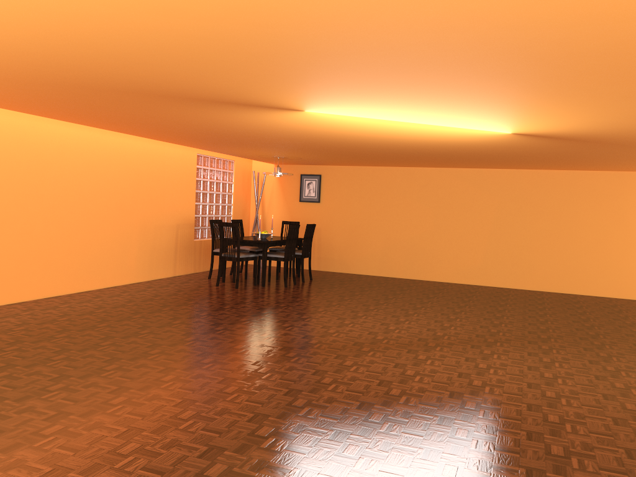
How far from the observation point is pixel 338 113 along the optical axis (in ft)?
12.9

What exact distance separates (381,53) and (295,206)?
681cm

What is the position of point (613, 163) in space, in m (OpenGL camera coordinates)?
(3.47, 0.88, -6.46)

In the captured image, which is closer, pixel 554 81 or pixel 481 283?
pixel 554 81

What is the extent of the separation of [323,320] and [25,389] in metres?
2.70

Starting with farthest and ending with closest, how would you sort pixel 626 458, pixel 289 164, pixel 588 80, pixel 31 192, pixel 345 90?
pixel 289 164
pixel 31 192
pixel 345 90
pixel 588 80
pixel 626 458

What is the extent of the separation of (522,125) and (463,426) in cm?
234

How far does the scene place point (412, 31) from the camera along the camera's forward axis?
6.76 ft

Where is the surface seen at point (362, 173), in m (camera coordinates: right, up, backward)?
(0.70, 1.03, -8.70)

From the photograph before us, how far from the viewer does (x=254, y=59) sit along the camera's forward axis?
2573mm

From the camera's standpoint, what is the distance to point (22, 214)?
520 centimetres

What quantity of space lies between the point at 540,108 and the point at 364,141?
2.33 meters

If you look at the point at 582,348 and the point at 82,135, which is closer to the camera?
the point at 582,348

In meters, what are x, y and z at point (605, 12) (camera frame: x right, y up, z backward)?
(0.92, 0.73, -1.77)

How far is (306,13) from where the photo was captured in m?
1.92

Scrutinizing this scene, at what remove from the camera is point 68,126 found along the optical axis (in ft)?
18.5

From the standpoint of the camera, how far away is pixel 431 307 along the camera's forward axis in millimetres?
6069

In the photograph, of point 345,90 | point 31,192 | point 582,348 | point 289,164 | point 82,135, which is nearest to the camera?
point 345,90

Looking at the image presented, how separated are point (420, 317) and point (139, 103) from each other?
3269 mm

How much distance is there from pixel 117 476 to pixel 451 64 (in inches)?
86.7

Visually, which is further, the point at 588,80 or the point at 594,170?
the point at 594,170

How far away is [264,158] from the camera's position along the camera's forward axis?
8150mm

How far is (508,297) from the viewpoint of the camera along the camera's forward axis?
7038mm
